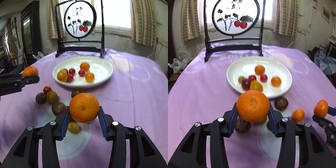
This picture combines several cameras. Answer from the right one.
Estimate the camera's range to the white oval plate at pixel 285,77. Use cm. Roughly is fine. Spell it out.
Thirty-one centimetres.

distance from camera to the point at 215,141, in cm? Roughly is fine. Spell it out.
Five centimetres.

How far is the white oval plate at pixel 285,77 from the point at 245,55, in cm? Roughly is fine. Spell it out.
Twenty-eight centimetres.

